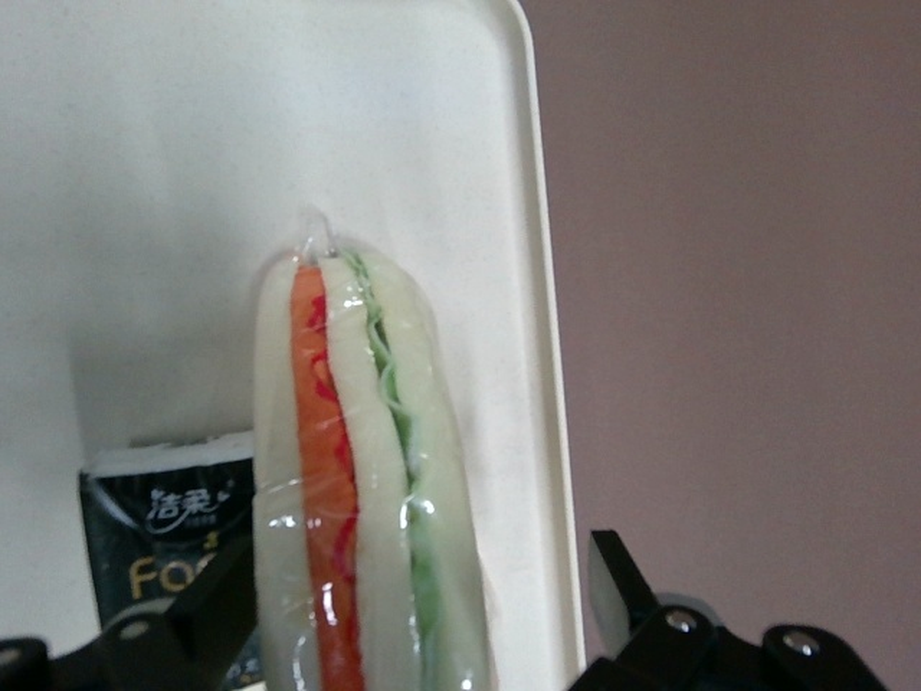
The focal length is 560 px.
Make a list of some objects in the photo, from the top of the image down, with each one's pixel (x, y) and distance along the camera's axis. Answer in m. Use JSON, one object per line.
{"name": "white tray", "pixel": [156, 157], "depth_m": 0.177}
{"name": "plastic-wrapped hot dog sandwich", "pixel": [369, 577], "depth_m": 0.125}

